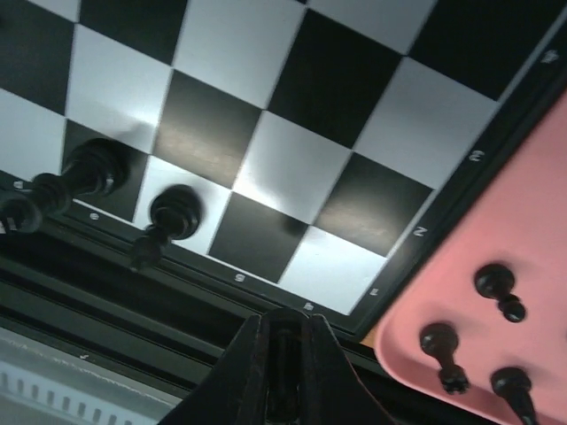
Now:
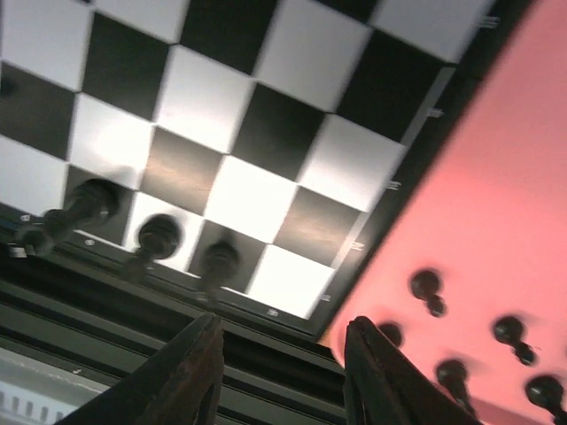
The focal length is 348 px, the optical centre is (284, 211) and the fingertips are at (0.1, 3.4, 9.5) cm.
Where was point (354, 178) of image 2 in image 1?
[425, 145]
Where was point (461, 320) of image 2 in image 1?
[531, 324]
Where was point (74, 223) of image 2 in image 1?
[71, 192]
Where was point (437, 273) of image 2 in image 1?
[511, 268]
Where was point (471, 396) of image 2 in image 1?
[537, 410]
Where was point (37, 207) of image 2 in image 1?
[29, 171]
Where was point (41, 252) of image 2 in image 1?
[27, 227]
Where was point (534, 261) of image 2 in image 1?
out of view
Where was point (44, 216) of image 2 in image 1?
[34, 181]
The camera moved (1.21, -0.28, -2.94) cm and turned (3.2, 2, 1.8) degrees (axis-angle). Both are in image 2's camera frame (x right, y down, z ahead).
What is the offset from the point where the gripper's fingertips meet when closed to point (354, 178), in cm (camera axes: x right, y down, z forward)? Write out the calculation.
In image 1: (425, 145)
Lens distortion: small
Corrected for the turn = (425, 145) rotated by (-3.2, -2, -1.8) degrees = (408, 162)
Disparity in x = 408 - 354 = 54 px
Pixels from centre = 408 - 284 = 124 px
Depth = (focal length * move right - pixels from centre * move ahead) / disparity = (348 * 1.21 - 124 * (-2.94)) / 54 = (421.08 - (-364.56)) / 54 = 785.64 / 54 = 14.5 cm
Right of the camera = (x - centre x) * depth / focal length = (354 - 284) * 14.5 / 348 = 2.9 cm
Down from the camera = (y - centre y) * depth / focal length = (178 - 211) * 14.5 / 348 = -1.4 cm
From the fingertips = (right, down, depth) - fingertips = (2.9, -1.4, 14.5) - (0.1, 3.4, 9.5) = (2.8, -4.8, 5.0) cm
Between the fingers? no
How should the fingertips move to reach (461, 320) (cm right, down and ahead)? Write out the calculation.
In image 1: (531, 324)
Lens distortion: small
Corrected for the turn = (531, 324) rotated by (-3.2, -2, -1.8) degrees = (521, 335)
Disparity in x = 521 - 461 = 60 px
Pixels from centre = 521 - 284 = 237 px
Depth = (focal length * move right - pixels from centre * move ahead) / disparity = (348 * 1.21 - 237 * (-2.94)) / 60 = (421.08 - (-696.78)) / 60 = 1117.86 / 60 = 18.6 cm
Right of the camera = (x - centre x) * depth / focal length = (461 - 284) * 18.6 / 348 = 9.5 cm
Down from the camera = (y - centre y) * depth / focal length = (320 - 211) * 18.6 / 348 = 5.8 cm
From the fingertips = (right, down, depth) - fingertips = (9.5, 5.8, 18.6) - (0.1, 3.4, 9.5) = (9.4, 2.4, 9.1) cm
Between the fingers? no
